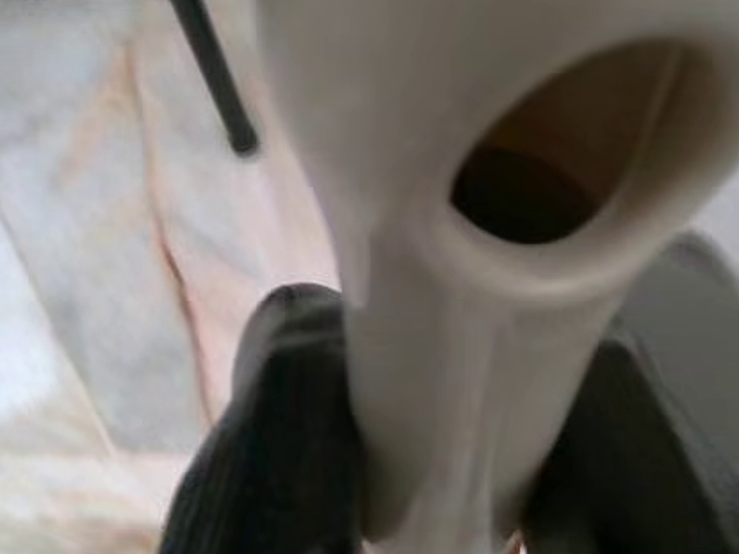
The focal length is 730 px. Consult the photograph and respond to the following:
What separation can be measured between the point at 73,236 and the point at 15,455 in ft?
0.751

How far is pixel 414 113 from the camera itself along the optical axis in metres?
0.067

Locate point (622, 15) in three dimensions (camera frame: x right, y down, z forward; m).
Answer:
(0.022, -0.023, 0.063)

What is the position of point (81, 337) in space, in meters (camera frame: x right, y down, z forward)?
(-0.274, 0.057, 0.695)

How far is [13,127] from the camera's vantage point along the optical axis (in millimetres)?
674

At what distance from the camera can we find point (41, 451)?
2.348 feet

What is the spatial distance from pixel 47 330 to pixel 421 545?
69.2 centimetres

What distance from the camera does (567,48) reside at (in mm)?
64

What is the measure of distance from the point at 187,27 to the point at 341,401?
507 mm

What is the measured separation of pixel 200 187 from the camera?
66.1cm

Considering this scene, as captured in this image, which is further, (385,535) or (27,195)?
(27,195)

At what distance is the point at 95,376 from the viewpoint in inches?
27.50

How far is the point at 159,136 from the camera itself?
2.160 feet

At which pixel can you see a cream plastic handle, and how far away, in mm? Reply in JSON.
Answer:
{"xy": [531, 59], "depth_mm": 64}

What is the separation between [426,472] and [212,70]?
0.536 meters

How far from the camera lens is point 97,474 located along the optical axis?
28.03 inches

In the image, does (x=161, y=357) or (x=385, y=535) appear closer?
(x=385, y=535)
